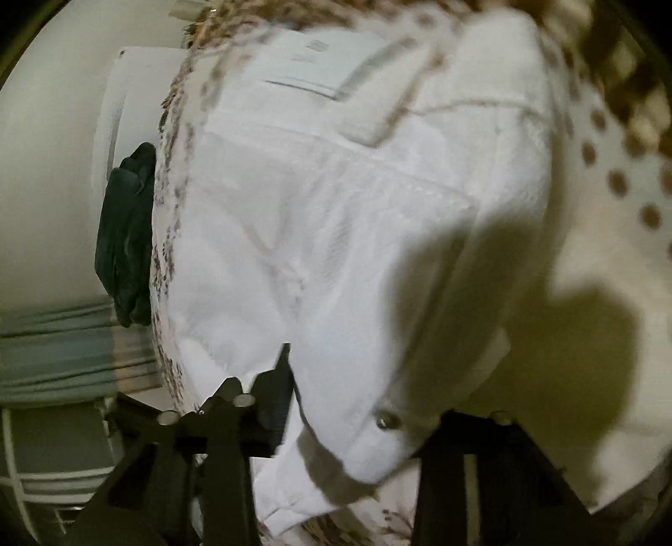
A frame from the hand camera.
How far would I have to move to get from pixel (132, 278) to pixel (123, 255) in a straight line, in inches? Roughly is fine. 6 inches
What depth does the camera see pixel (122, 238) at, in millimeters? 1074 millimeters
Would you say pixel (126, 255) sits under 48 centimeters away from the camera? no
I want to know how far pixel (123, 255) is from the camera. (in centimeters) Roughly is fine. 109 centimeters
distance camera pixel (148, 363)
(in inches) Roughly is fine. 60 inches
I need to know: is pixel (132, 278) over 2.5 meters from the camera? no
